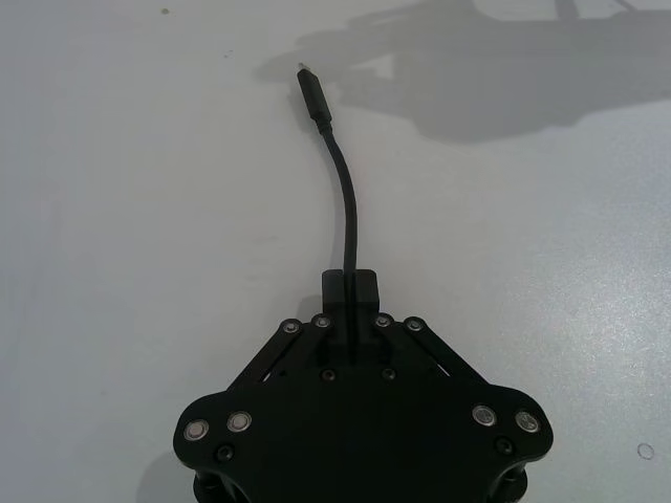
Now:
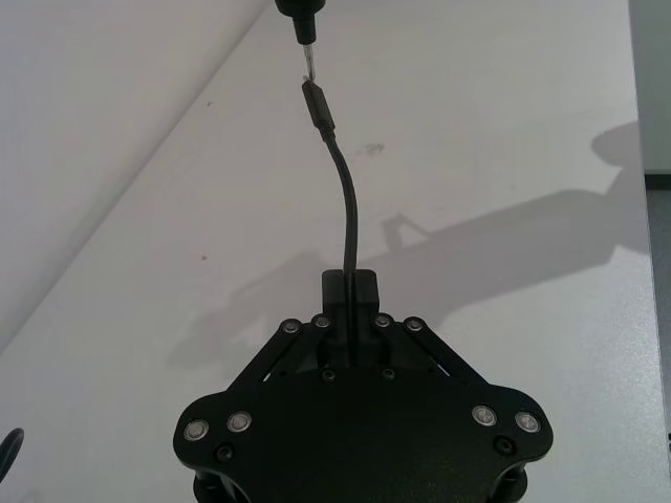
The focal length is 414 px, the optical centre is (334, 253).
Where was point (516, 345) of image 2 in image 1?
[577, 198]
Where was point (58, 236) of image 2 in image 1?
out of view
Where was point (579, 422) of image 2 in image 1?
[634, 297]
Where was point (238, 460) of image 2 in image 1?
on the gripper
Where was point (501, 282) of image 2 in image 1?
[575, 124]
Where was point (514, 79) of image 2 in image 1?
out of view
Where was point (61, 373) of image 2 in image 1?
out of view
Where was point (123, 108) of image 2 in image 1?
out of view
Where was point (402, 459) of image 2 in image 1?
on the gripper
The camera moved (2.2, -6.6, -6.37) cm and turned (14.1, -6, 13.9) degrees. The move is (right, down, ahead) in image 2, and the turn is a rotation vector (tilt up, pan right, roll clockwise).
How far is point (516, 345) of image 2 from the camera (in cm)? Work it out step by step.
Same point in image 1: (577, 198)
Lens distortion: small
Without the rotation = (577, 198) rotated by (-14.1, 6, -13.9) degrees = (624, 234)
Shift in y = 234 - 345 = -111 px
Pixels from centre = 234 - 253 = -19 px
Depth = (focal length * move down - pixels from centre * move ahead) / shift = (414 * (-6.6) - (-19) * (-6.37)) / (-111) = (-2732.4 - 121.03) / (-111) = -2853.43 / (-111) = 25.7 cm
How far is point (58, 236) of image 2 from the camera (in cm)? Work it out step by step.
Same point in image 1: out of view, so can't triangulate
Estimated depth ~ 44.9 cm
